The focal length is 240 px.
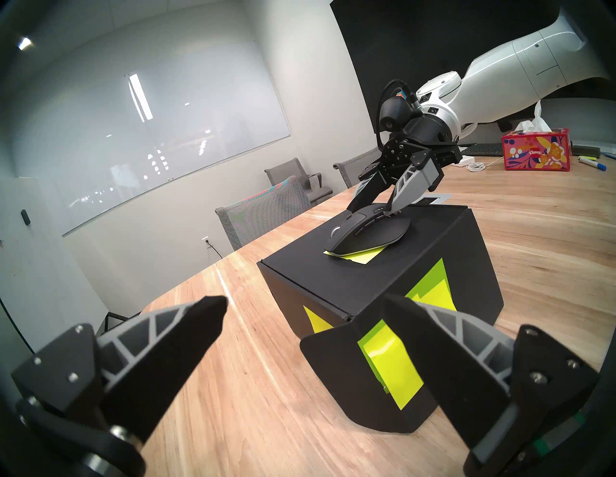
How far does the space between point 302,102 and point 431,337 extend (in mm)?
2674

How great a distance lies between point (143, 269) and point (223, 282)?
84.21 inches

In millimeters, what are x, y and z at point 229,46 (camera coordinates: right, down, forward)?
(-859, -2138, 2317)

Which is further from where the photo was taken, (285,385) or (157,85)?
(157,85)

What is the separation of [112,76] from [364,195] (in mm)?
2971

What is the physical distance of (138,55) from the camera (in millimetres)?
1923

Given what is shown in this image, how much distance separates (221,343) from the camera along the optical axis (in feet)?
1.487

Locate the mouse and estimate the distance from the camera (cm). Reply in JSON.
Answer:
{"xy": [363, 234], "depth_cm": 29.0}

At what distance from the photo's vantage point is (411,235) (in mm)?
265

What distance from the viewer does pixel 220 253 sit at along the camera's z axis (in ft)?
8.652

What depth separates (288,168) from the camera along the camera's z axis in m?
2.759

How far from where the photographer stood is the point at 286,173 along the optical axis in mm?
2747

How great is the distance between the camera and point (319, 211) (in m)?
1.063

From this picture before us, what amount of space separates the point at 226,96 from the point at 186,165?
87.8 centimetres

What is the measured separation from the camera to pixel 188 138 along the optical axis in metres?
2.306

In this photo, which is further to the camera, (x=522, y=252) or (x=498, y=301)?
(x=522, y=252)

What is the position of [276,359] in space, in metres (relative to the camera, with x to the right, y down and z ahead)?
(-0.049, 0.202, 0.371)

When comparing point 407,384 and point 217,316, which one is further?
point 407,384
